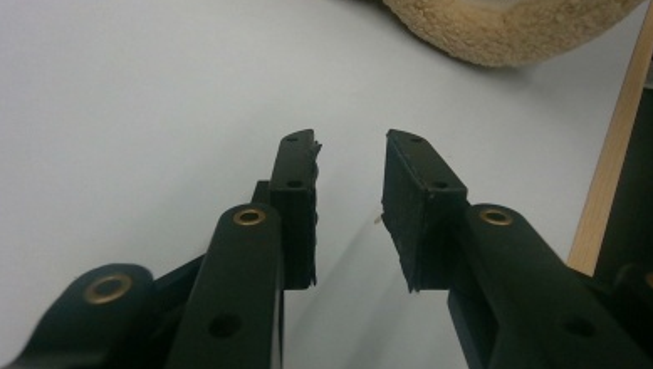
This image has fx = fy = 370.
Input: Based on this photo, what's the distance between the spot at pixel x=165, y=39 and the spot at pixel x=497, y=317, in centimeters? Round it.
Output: 20 cm
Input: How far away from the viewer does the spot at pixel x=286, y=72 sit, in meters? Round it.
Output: 0.19 m
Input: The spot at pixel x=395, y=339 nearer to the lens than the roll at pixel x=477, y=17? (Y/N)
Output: Y
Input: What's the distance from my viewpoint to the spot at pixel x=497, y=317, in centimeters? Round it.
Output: 6 cm
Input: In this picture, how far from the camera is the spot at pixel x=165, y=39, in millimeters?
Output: 189 mm
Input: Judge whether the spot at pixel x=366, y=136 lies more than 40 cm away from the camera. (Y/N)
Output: N
